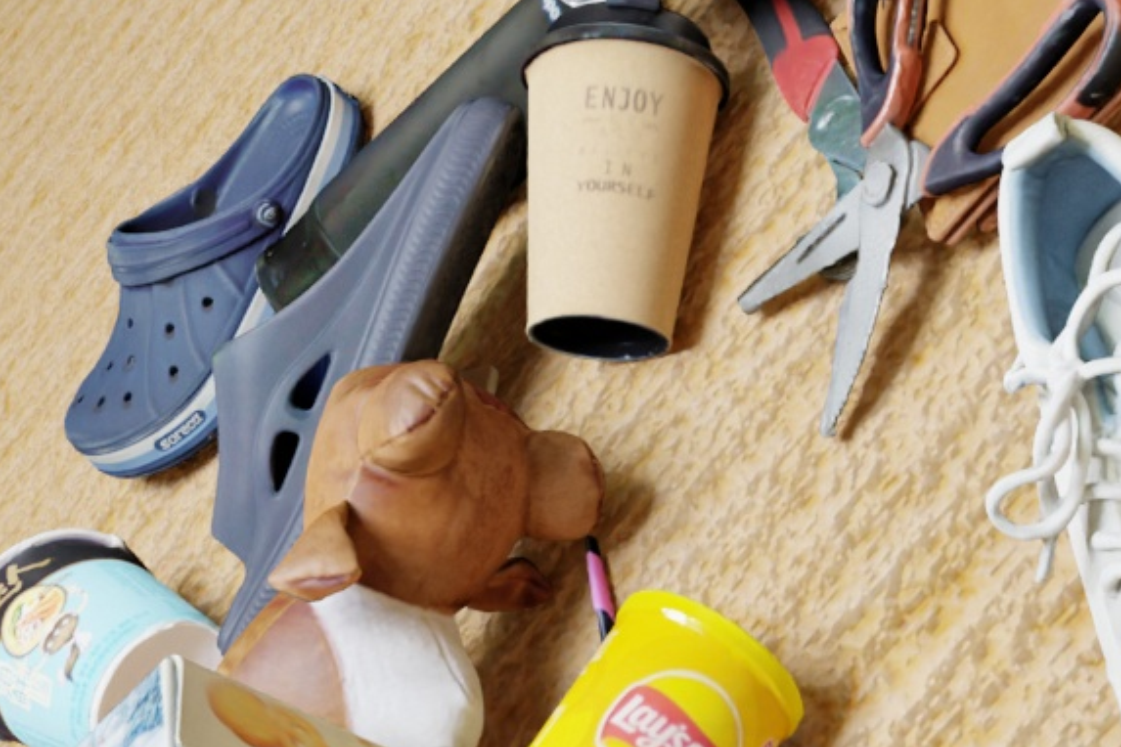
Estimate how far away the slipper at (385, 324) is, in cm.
79.2
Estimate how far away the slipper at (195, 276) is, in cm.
99.3
